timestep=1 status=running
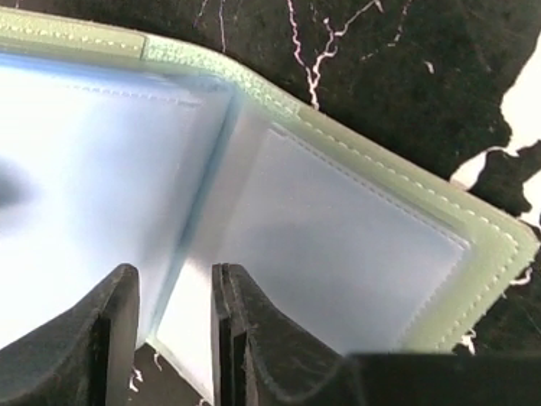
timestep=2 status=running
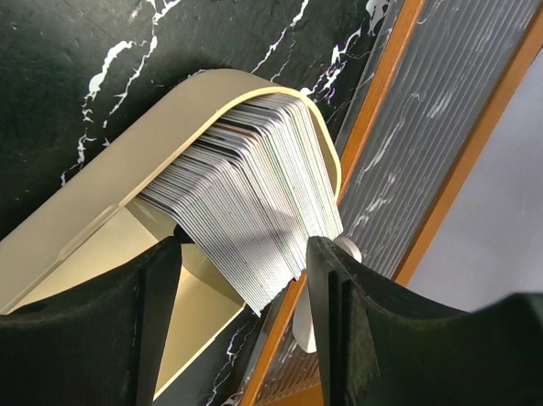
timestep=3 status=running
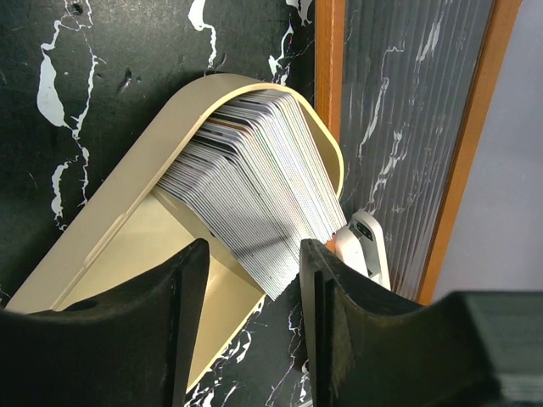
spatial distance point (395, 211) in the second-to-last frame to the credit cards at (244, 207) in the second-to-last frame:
23.4 centimetres
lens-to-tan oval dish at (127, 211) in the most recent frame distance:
12.0 centimetres
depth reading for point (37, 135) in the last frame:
13.3 centimetres
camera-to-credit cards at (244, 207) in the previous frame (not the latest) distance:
13.5 centimetres
